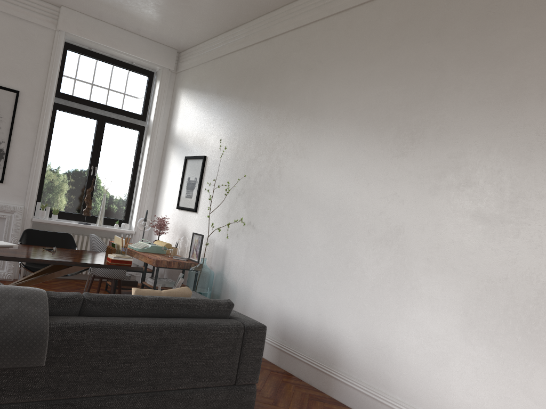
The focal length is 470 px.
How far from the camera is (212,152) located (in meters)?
6.59

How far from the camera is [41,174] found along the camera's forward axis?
7.16 m

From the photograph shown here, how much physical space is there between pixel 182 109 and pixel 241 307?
3.66 m

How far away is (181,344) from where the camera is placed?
10.4 ft

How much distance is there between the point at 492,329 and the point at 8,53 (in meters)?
6.86

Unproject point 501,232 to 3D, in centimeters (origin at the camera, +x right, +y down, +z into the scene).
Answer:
(153, 12, 317)

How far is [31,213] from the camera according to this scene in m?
6.89

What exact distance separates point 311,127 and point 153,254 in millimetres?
2736

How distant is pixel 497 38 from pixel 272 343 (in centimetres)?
341

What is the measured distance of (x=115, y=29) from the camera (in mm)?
7238

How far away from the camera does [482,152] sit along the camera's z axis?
3.37 m

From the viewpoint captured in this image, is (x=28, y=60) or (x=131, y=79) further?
(x=131, y=79)

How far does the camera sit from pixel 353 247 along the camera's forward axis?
4223 millimetres

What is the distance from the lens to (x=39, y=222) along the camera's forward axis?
7131 mm

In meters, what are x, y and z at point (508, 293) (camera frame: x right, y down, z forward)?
(1.53, 0.51, 3.08)

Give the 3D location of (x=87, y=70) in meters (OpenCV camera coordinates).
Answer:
(-2.93, -2.29, 7.45)

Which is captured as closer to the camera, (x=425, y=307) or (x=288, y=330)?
(x=425, y=307)

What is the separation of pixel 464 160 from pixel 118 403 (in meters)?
2.89

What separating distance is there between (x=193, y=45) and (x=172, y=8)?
1.26 meters

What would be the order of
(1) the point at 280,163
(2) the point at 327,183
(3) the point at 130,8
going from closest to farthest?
(2) the point at 327,183, (1) the point at 280,163, (3) the point at 130,8

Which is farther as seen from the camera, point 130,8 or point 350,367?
point 130,8

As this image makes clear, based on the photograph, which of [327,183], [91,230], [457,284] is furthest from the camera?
[91,230]

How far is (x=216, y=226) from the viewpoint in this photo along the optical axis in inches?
245
